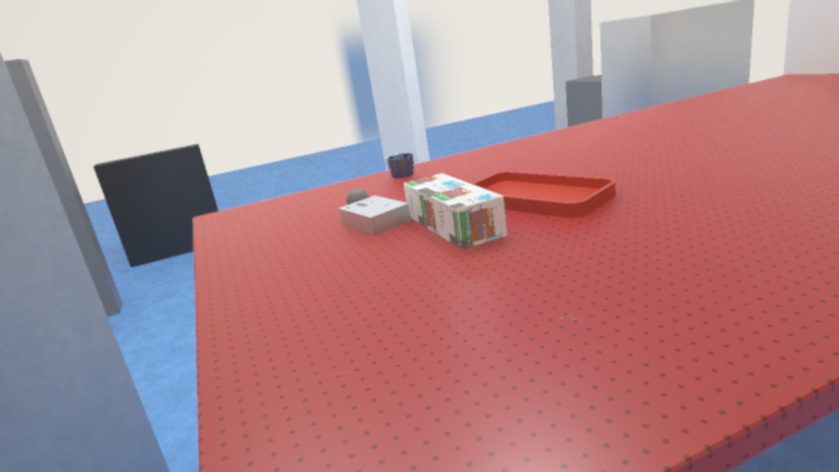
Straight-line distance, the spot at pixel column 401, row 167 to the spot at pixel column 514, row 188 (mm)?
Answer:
298 millimetres
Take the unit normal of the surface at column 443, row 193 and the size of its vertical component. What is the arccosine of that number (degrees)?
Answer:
1 deg
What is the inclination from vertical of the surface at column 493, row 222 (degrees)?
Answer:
0 deg
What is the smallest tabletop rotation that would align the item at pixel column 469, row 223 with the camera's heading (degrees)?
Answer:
20 deg
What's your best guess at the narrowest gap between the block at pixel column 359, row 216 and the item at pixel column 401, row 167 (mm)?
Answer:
226 millimetres
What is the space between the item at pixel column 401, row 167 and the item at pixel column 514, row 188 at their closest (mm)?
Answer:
232 millimetres
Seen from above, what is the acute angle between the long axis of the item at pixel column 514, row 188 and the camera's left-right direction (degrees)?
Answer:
44 deg
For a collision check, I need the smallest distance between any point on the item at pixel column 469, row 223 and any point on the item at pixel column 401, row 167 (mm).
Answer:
260 millimetres
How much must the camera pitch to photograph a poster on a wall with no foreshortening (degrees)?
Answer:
20 deg
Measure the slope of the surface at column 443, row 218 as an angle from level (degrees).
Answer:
90 deg
